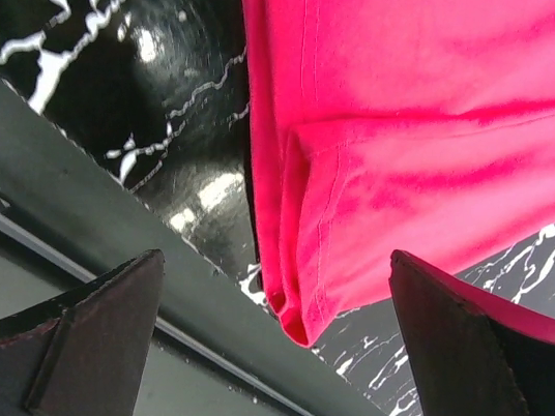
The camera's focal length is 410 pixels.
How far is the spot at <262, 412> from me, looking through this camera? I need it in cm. around 24.2 centimetres
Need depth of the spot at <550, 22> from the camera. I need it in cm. around 18.4 centimetres
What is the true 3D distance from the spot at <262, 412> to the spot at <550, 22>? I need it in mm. around 255 millimetres
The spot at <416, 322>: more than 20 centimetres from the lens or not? no
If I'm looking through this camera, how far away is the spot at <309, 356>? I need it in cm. around 23.9 centimetres
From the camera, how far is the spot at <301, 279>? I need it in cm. around 17.8 centimetres
